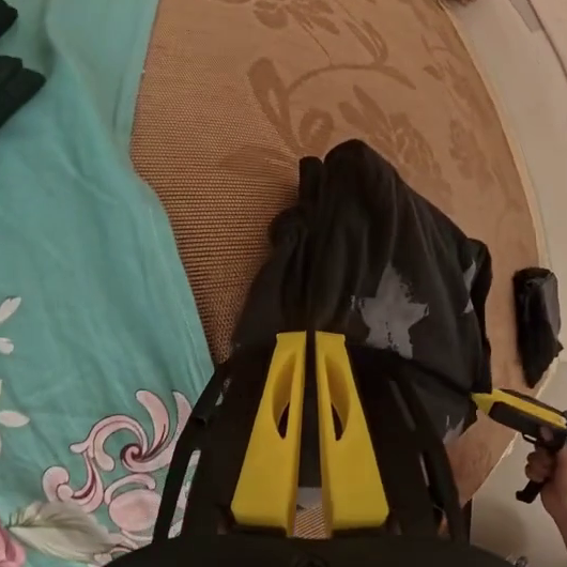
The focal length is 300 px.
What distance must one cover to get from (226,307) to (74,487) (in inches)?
4.94

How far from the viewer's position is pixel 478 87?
0.575 metres

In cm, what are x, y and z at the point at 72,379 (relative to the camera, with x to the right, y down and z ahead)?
(-10.1, 4.0, 11.9)

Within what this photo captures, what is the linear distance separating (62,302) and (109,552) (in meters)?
0.128

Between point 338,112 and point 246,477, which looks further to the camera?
point 338,112

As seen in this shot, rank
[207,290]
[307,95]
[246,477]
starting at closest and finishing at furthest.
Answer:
[246,477], [207,290], [307,95]

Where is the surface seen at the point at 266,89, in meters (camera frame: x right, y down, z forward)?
(-0.016, -0.156, 0.220)

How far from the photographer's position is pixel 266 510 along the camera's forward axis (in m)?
0.055

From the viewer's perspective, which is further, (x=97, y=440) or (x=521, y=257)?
(x=521, y=257)

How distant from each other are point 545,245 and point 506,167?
279mm

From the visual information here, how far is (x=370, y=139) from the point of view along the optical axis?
10.97 inches

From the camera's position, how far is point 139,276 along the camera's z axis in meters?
0.143

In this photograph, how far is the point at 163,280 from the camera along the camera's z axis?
0.147 metres

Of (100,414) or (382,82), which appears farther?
(382,82)

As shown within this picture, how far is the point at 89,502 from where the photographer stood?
0.105 metres

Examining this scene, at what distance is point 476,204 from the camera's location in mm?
399

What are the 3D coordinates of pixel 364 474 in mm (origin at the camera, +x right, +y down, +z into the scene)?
(19, 46, 61)

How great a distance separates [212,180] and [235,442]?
0.506 ft

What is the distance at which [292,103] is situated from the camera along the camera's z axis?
232 millimetres

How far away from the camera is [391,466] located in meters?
0.062

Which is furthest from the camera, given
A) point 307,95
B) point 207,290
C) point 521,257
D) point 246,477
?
point 521,257

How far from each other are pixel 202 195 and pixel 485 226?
0.427 metres

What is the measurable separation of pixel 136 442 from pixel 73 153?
0.152m
